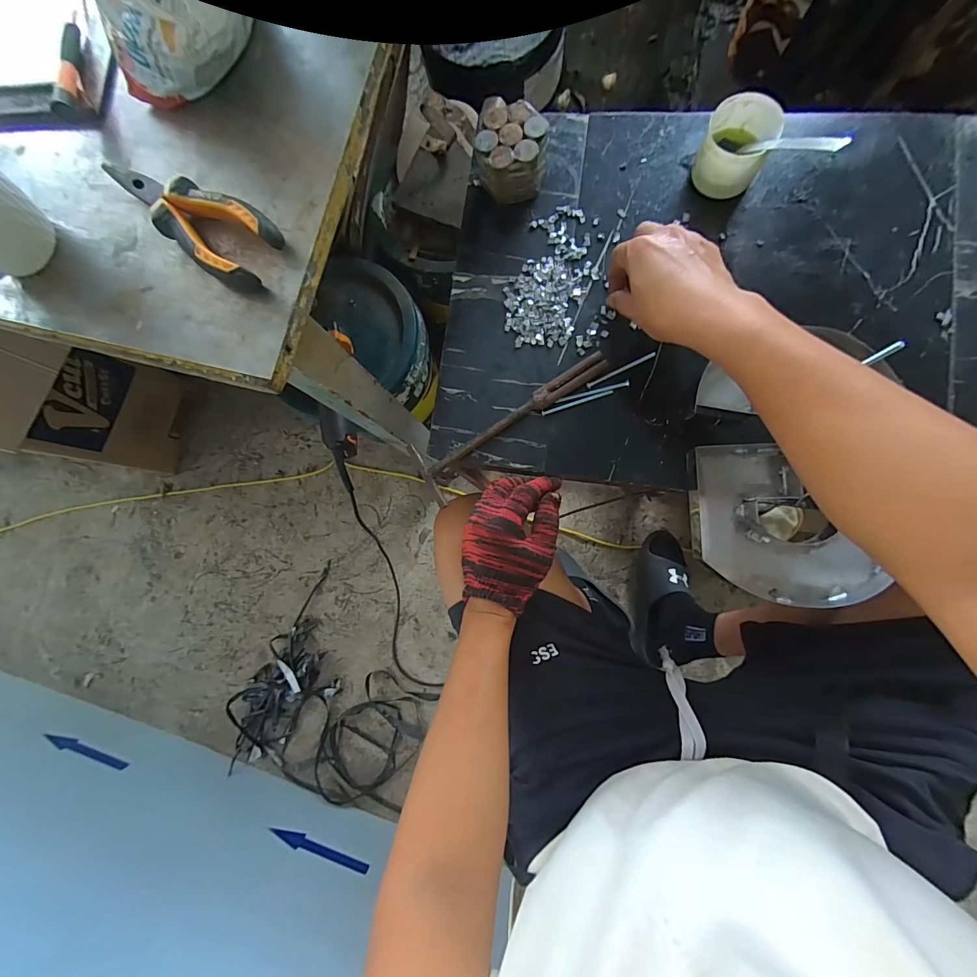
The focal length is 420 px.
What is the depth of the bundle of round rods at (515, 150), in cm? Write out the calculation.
Edges: (501, 97), (501, 204)
Actual size across the view ~ 11.4 cm
Size in pixels = 204 - 97 = 107 px
Distance = focal length * actual size / size in pixels = 420 * 11.4 / 107 = 44.7 cm
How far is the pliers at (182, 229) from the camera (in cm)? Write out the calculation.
Edges: (103, 169), (261, 280)
Actual size across the view ~ 13.8 cm
Size in pixels = sqrt((261 - 103)**2 + (280 - 169)**2) = 193 px
Distance = focal length * actual size / size in pixels = 420 * 13.8 / 193 = 30.0 cm
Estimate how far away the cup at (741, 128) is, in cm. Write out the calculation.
Edges: (764, 94), (702, 195)
Actual size across the view ~ 11.9 cm
Size in pixels = sqrt((764 - 702)**2 + (195 - 94)**2) = 119 px
Distance = focal length * actual size / size in pixels = 420 * 11.9 / 119 = 42.0 cm
